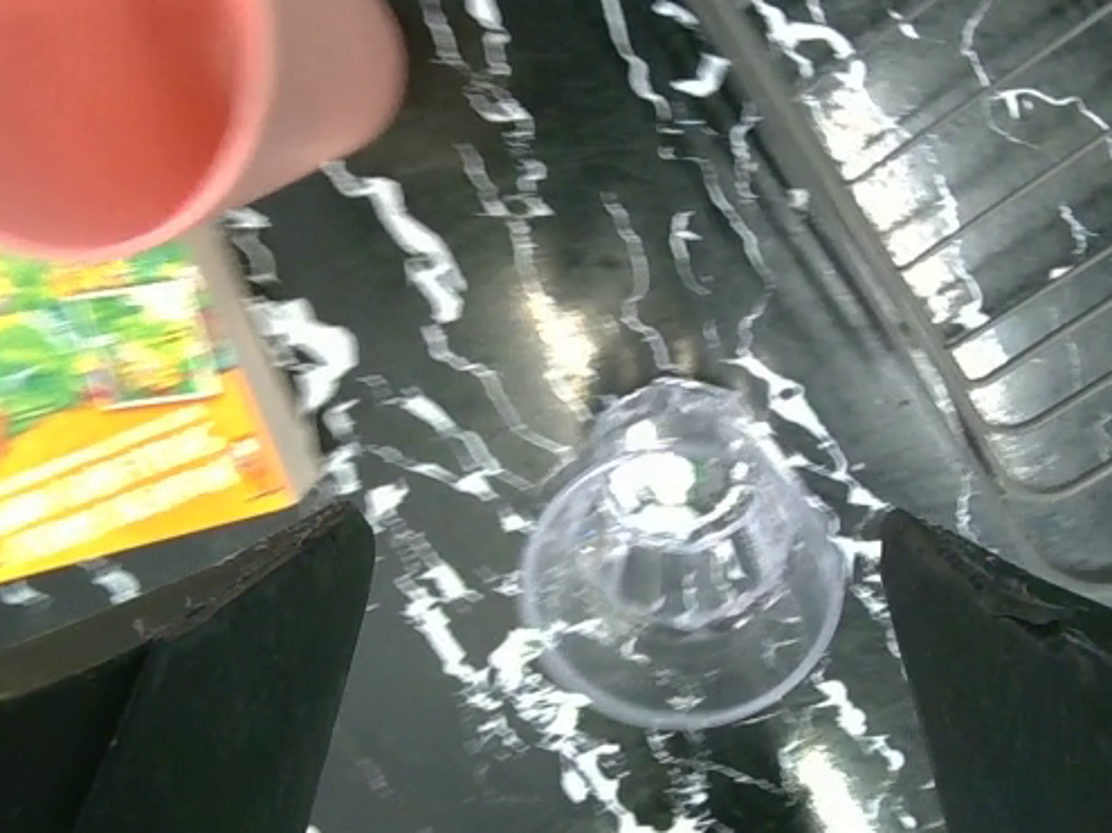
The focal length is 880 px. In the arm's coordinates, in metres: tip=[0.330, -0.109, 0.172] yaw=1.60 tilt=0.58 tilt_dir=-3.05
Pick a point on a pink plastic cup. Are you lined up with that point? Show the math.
Pink plastic cup: at (147, 50)
Going straight down, the gripper lands at: (653, 340)
Offset right in the picture ≈ -0.143 m
Offset up in the picture ≈ 0.087 m
Picture right, in the arm's axes = (cos(yaw), sin(yaw)) = (cos(1.60), sin(1.60)) = (-0.029, 1.000)
Picture up, in the arm's axes = (-sin(yaw), cos(yaw)) = (-1.000, -0.029)
Move = offset right × picture right + offset up × picture up = -0.143 × (-0.029, 1.000) + 0.087 × (-1.000, -0.029) = (-0.083, -0.146) m
Goal = tip + move = (0.330, -0.109) + (-0.083, -0.146) = (0.247, -0.255) m
Distance to move = √((-0.083)² + (-0.146)²) = 0.168 m
Lined up (within 0.02 m)? 0.168 ≥ 0.02, so no
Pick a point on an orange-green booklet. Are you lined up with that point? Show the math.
Orange-green booklet: at (106, 405)
Going straight down, the gripper lands at: (653, 340)
Offset right in the picture ≈ -0.181 m
Offset up in the picture ≈ -0.021 m
Picture right, in the arm's axes = (cos(yaw), sin(yaw)) = (cos(1.60), sin(1.60)) = (-0.029, 1.000)
Picture up, in the arm's axes = (-sin(yaw), cos(yaw)) = (-1.000, -0.029)
Move = offset right × picture right + offset up × picture up = -0.181 × (-0.029, 1.000) + (-0.021) × (-1.000, -0.029) = (0.026, -0.180) m
Goal = tip + move = (0.330, -0.109) + (0.026, -0.180) = (0.356, -0.289) m
Distance to move = √(0.026² + (-0.180)²) = 0.182 m
Lined up (within 0.02 m)? 0.182 ≥ 0.02, so no
